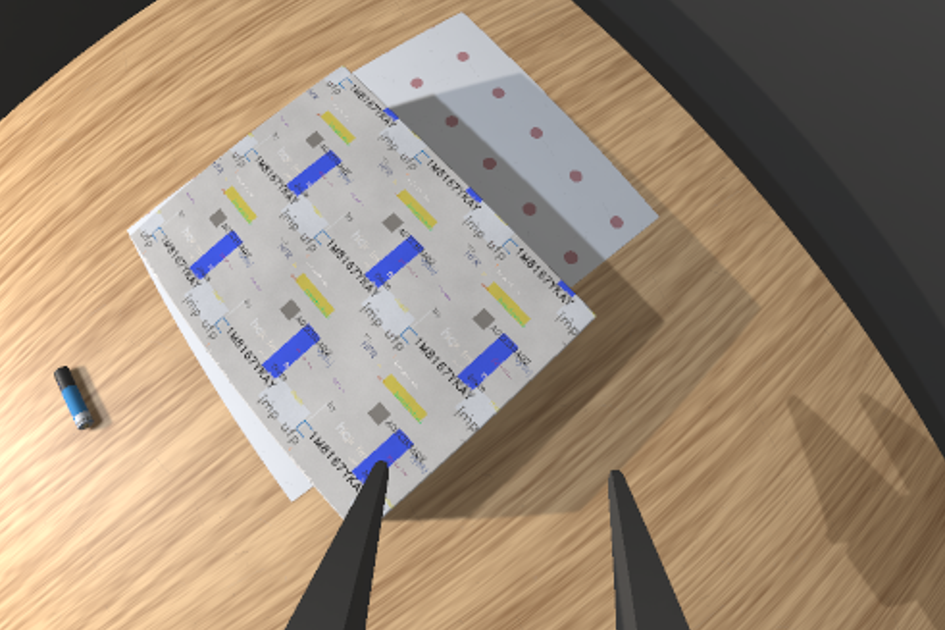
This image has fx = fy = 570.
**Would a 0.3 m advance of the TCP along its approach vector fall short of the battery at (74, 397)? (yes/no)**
no

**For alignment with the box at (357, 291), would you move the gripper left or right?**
left

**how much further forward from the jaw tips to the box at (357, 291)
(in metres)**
0.180 m

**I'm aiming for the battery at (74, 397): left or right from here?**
left

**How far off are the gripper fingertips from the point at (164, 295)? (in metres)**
0.356 m

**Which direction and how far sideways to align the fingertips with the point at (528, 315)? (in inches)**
0.5 in right

